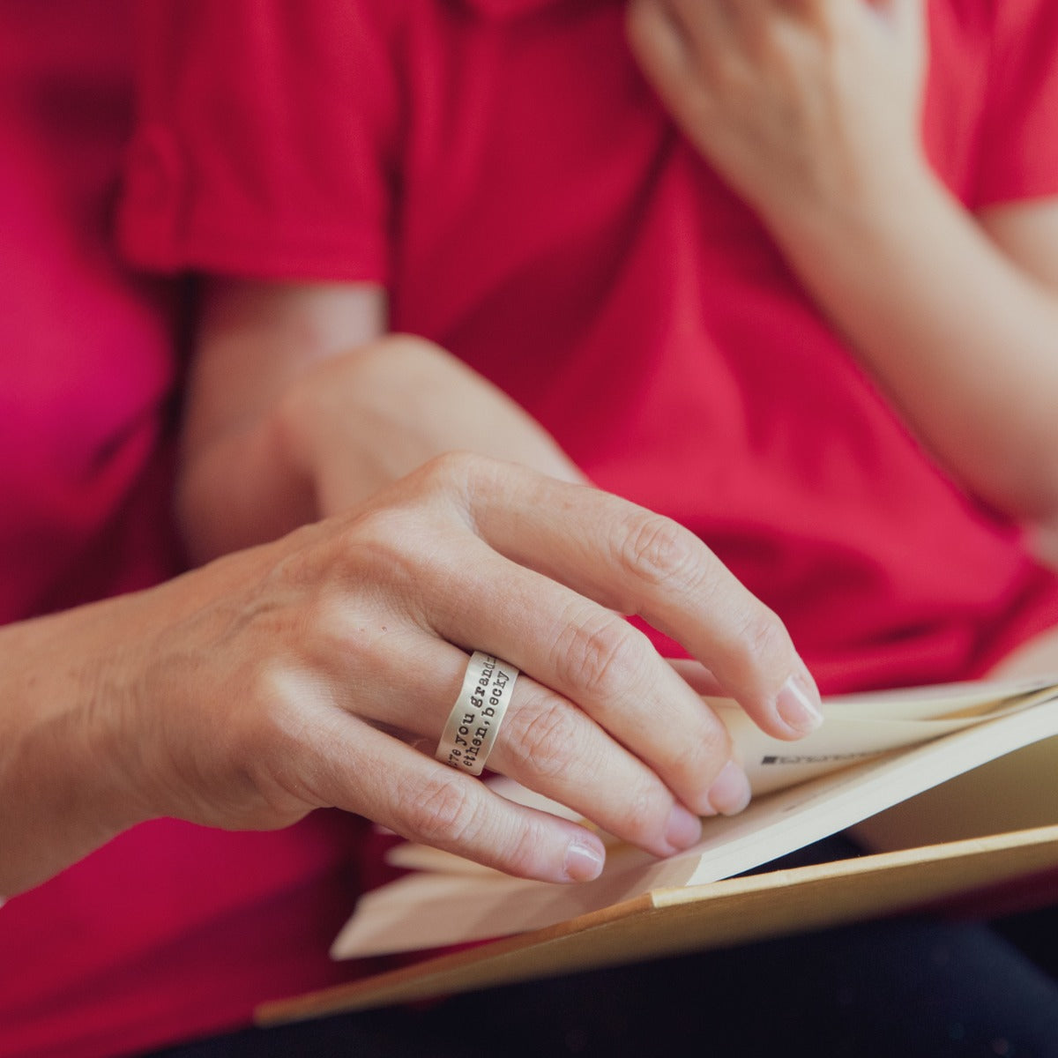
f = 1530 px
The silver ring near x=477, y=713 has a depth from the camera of 25.6 centimetres.
